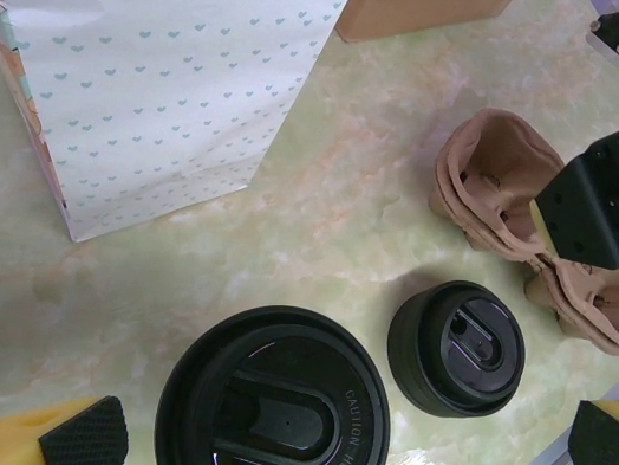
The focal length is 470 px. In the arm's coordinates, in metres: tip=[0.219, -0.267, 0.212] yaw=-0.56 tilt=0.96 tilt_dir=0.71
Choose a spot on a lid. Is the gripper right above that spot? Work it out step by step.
Lid: at (272, 425)
Going straight down, the gripper lands at: (263, 409)
Gap right in the image: about 0.004 m
Gap up in the image: about -0.005 m
Image right, in the arm's axes = (cos(yaw), sin(yaw)) = (cos(-0.56), sin(-0.56)) = (0.847, -0.531)
Image up, in the arm's axes = (-sin(yaw), cos(yaw)) = (0.531, 0.847)
Move = gap right * image right + gap up * image up = 0.004 * (0.847, -0.531) + (-0.005) * (0.531, 0.847) = (0.001, -0.006) m
Target = tip + move = (0.219, -0.267) + (0.001, -0.006) = (0.220, -0.273) m
Distance to move = sqrt(0.001^2 + (-0.006)^2) = 0.006 m
Lined up (within 0.02 m)? 0.006 < 0.02, so yes
